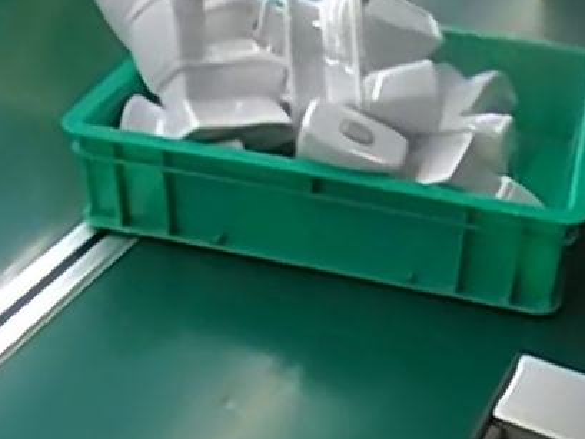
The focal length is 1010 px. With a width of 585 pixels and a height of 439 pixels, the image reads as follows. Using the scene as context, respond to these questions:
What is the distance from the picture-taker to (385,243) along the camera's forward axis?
640 mm

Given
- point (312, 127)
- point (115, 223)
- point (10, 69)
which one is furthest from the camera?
point (10, 69)

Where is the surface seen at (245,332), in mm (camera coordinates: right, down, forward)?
(-34, 83, 744)

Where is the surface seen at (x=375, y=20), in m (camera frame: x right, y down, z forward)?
(0.060, -0.144, 0.737)

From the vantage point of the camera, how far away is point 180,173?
0.650 meters

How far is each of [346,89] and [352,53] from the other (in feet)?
0.074

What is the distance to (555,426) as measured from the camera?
35.8 centimetres

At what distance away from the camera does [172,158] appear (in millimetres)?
645

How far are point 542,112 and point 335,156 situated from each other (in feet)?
0.720

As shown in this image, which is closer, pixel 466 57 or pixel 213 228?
pixel 213 228

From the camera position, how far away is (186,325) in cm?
73.1

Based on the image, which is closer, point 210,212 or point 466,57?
point 210,212

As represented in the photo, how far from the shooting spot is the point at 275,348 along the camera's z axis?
2.477 feet

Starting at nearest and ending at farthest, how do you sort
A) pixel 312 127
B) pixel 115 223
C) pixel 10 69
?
pixel 312 127, pixel 115 223, pixel 10 69

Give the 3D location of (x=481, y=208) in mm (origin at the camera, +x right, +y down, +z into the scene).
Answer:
(112, -7, 599)

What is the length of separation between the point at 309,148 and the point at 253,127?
0.176 feet

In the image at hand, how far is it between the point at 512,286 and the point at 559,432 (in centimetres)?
26.9

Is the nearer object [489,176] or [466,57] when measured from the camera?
[489,176]

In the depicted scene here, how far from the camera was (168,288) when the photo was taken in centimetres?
71.3

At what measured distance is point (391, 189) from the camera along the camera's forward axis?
24.17 inches

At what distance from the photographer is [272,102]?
676mm

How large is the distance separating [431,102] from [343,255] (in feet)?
0.373

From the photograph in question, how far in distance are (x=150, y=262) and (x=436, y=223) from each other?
0.673 ft
